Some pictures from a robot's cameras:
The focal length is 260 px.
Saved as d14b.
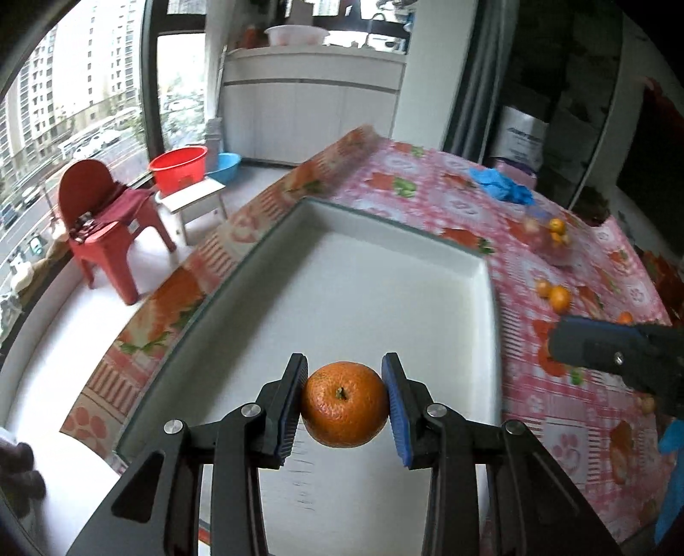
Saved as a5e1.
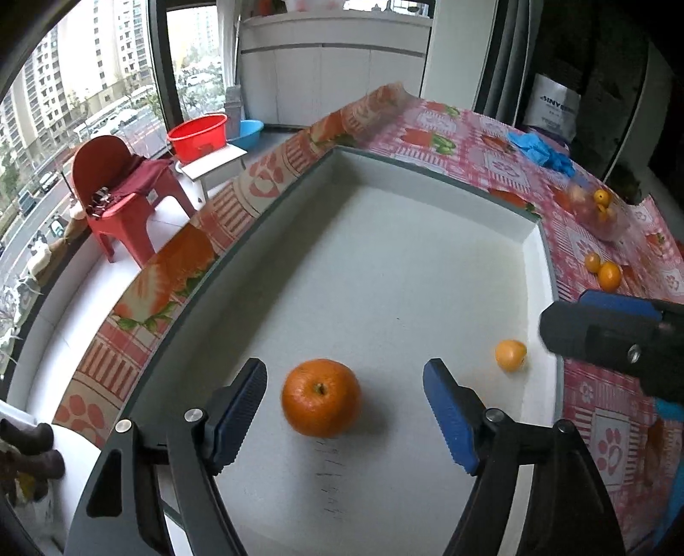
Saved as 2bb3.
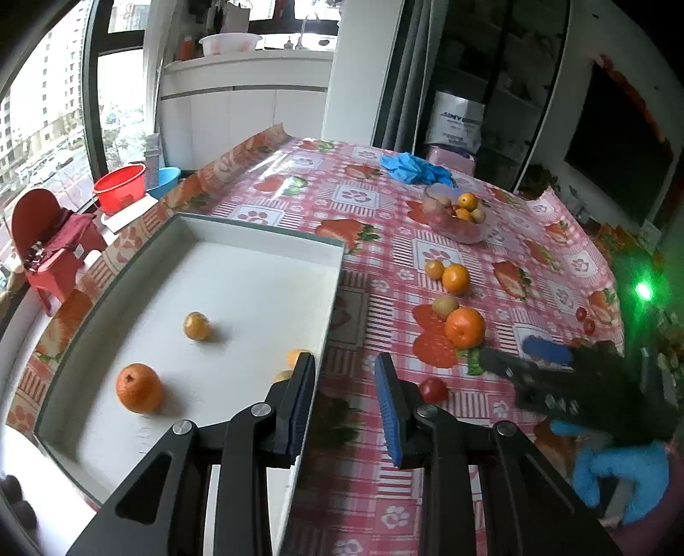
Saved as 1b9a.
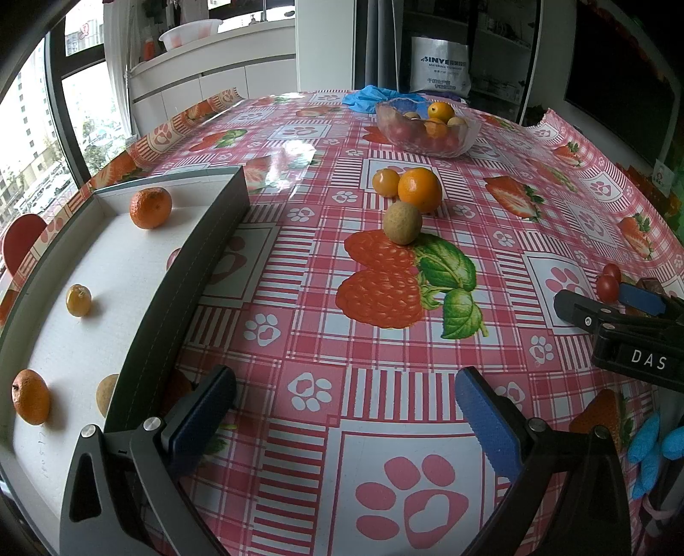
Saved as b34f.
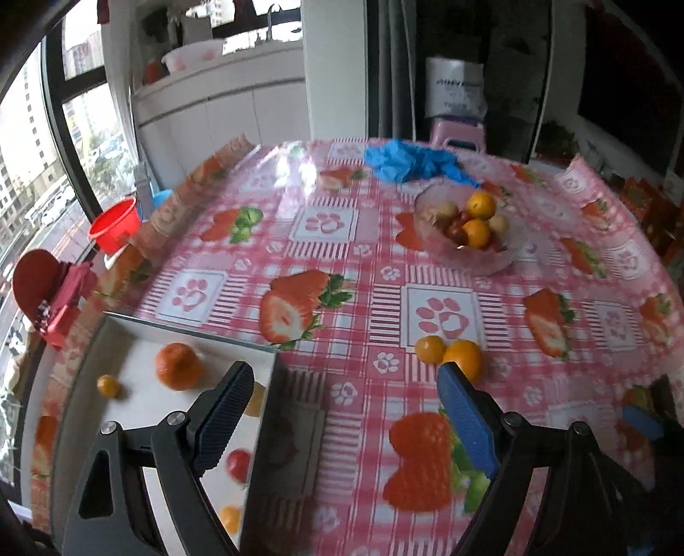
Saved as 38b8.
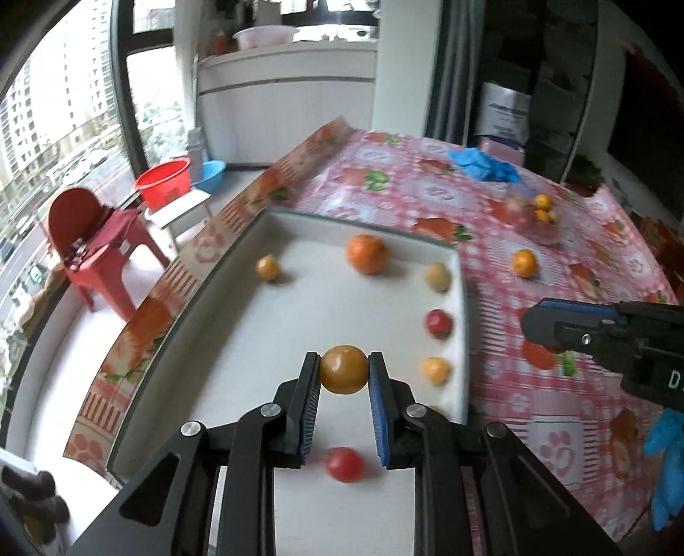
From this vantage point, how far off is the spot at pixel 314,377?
About 3.9 inches.
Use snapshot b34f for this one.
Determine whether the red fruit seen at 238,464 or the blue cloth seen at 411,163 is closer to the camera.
Should be the red fruit.
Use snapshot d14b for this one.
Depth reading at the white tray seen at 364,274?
9.8 inches.
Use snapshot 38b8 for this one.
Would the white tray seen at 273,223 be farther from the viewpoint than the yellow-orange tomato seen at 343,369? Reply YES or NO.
YES
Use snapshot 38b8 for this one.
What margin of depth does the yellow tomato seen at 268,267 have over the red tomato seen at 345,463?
About 4.0 inches further away.
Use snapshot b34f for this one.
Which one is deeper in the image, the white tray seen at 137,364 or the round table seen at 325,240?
The round table lies farther out.
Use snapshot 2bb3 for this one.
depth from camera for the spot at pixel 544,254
About 16.3 inches.
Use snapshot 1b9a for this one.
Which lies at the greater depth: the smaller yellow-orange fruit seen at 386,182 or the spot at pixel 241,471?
The farther one is the smaller yellow-orange fruit seen at 386,182.
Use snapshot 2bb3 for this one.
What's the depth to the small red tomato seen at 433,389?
Roughly 7.1 inches from the viewpoint.
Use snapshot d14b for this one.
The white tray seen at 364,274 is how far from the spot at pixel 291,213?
About 3.8 inches.
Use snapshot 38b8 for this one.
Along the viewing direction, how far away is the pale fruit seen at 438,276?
Maybe 9.2 inches.
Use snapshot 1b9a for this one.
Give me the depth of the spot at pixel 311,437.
3.8 inches, roughly.
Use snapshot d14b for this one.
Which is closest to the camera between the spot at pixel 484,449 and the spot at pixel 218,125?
The spot at pixel 484,449 sits closer.
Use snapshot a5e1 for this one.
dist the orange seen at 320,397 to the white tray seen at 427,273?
Around 4.7 inches.
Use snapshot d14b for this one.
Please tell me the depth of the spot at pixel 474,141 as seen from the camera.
It's about 40.3 inches away.
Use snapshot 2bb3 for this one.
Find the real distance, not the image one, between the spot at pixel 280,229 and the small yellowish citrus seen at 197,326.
Roughly 5.2 inches in a straight line.
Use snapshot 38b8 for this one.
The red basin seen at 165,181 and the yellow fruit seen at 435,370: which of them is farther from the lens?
The farther one is the red basin.
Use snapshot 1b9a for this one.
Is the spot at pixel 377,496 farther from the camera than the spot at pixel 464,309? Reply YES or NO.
NO
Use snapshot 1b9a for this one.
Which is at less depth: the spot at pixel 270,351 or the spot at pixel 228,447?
The spot at pixel 228,447, it seems.
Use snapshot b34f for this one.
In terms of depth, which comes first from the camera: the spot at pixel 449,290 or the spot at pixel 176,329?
The spot at pixel 176,329 is closer.
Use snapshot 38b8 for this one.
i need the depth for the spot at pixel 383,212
13.0 inches, roughly.
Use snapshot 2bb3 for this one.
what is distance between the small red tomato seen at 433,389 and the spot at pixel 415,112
Just about 50.6 inches.
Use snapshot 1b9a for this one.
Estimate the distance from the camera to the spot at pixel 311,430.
Roughly 3.9 inches from the viewpoint.
